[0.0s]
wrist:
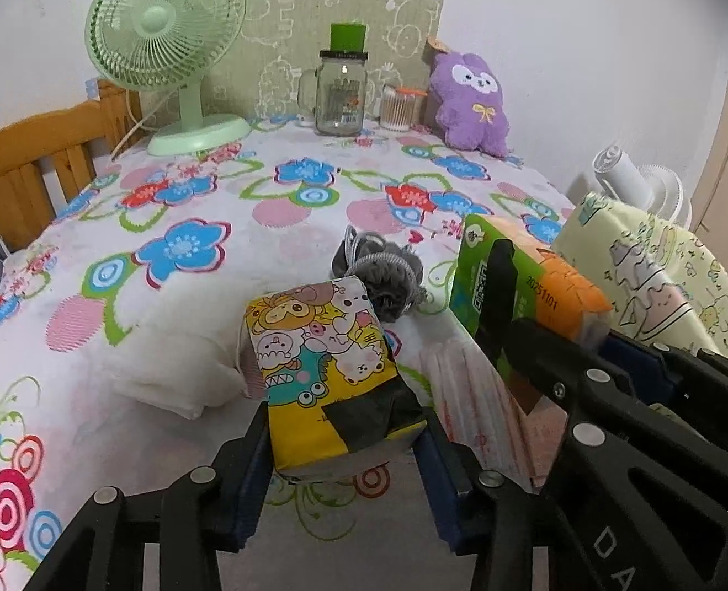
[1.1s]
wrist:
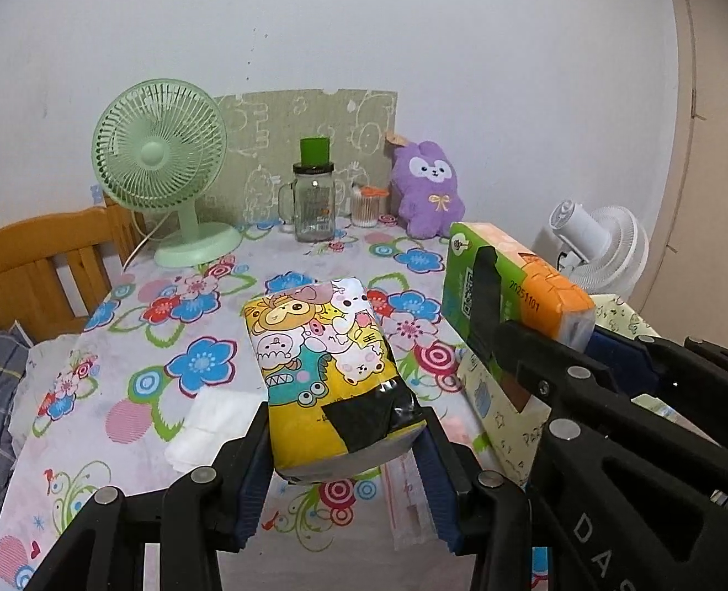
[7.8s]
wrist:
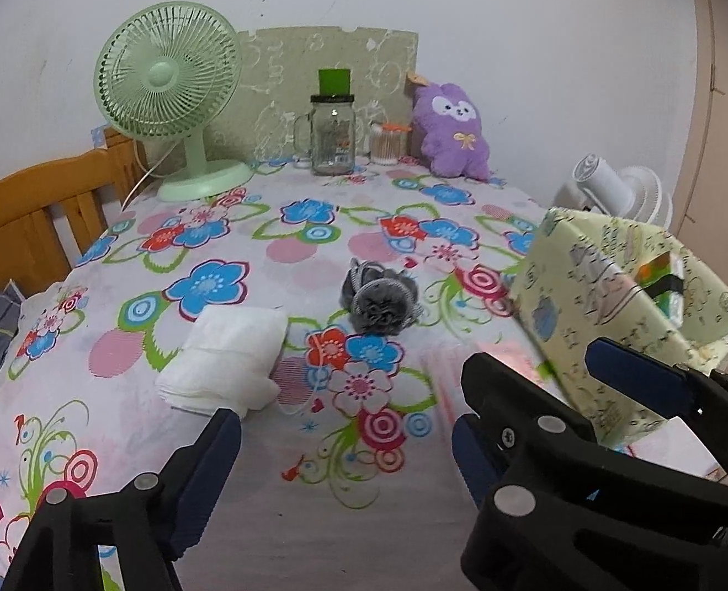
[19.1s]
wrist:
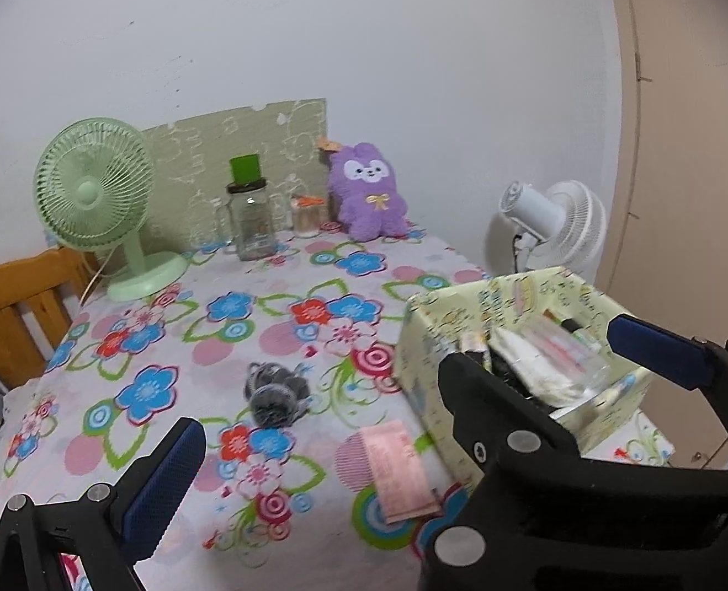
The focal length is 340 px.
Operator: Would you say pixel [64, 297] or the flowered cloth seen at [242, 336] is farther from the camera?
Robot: pixel [64, 297]
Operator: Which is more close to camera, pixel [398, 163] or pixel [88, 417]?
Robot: pixel [88, 417]
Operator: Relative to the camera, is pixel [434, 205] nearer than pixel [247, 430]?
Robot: no
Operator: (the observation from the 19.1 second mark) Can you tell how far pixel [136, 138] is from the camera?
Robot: about 37.8 centimeters
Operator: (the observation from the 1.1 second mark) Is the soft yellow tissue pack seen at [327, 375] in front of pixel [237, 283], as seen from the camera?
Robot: yes
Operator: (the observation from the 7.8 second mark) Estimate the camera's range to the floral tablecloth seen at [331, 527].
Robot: about 14.0 centimeters
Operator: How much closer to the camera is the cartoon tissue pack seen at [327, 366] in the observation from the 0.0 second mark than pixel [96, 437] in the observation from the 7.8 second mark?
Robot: 4.6 centimeters
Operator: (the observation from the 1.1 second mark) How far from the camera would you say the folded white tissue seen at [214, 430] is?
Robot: about 24.0 centimeters
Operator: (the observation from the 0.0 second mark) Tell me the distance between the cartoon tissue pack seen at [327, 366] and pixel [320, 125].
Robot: about 46.6 centimeters
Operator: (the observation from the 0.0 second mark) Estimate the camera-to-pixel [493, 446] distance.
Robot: about 15.4 centimeters
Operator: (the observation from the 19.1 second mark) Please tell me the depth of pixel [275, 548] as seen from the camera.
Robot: about 18.2 centimeters
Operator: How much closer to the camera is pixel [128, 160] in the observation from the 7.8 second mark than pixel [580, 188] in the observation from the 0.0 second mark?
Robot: 24.8 centimeters
